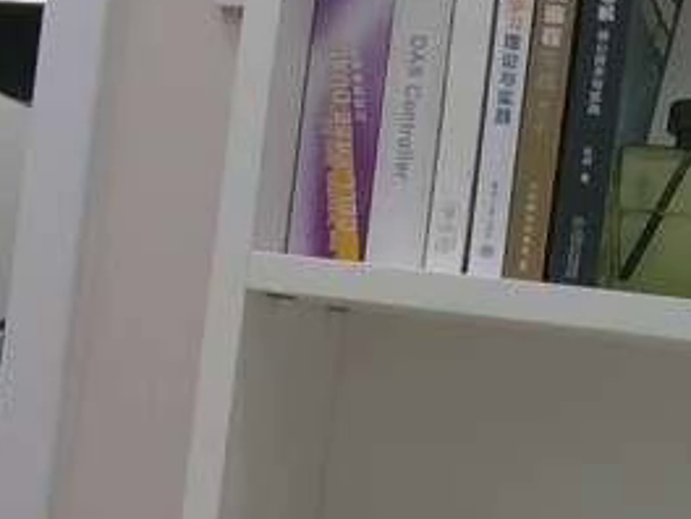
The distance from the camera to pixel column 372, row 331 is 71.3 cm.
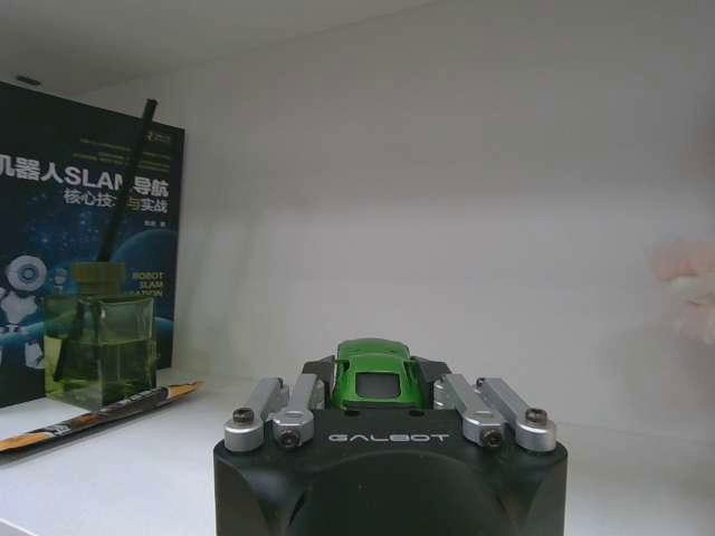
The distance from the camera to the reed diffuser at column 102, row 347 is 33.0 cm.
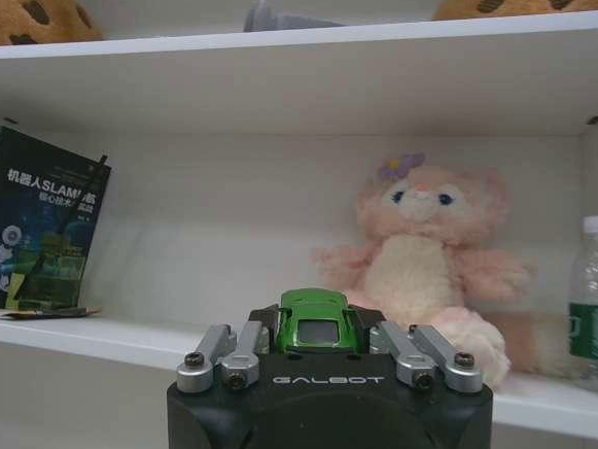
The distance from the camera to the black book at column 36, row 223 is 61.7 cm.
